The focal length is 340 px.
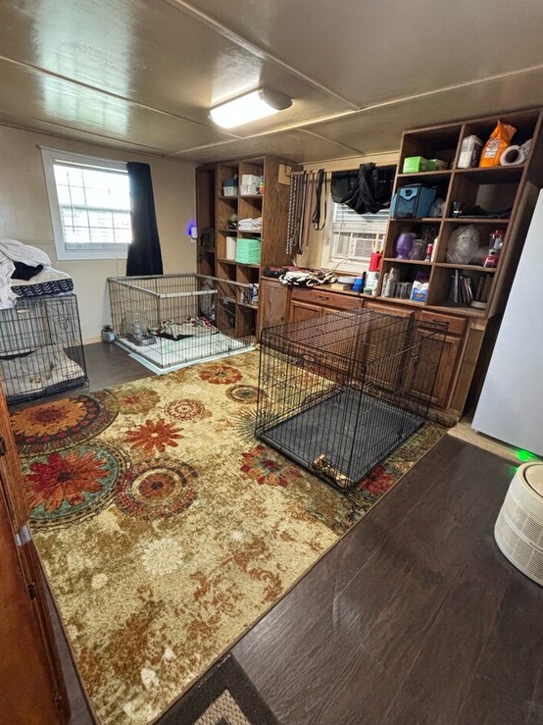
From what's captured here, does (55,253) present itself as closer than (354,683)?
No

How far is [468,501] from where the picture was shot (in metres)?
1.99

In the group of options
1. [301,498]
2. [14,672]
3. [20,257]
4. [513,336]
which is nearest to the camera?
[14,672]

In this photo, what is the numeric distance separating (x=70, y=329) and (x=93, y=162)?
6.15ft

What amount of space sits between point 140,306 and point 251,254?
1552mm

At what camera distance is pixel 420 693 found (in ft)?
3.90

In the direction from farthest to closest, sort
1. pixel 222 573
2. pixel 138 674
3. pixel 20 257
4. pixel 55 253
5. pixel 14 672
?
pixel 55 253, pixel 20 257, pixel 222 573, pixel 138 674, pixel 14 672

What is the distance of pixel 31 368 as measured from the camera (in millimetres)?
2990

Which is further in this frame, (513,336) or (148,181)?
(148,181)

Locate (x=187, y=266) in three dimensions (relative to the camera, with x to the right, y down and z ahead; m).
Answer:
(-1.22, -1.40, 4.76)

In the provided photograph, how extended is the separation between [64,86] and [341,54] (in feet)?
5.74

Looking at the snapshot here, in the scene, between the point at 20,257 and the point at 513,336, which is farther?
the point at 20,257

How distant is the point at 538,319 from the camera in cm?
215

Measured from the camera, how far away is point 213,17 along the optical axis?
127 cm

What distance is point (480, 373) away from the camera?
2930 mm

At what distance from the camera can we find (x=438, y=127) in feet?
7.82

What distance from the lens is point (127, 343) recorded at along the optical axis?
3965mm

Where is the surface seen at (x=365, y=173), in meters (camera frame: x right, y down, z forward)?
(0.89, -1.81, 3.15)

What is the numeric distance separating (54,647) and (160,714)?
1.46 feet

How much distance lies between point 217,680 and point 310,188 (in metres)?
4.16

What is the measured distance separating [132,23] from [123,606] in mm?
2393

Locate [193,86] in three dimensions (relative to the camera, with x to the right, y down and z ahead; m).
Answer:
(-0.47, -1.66, 1.92)

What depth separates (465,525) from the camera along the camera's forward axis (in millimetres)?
1831
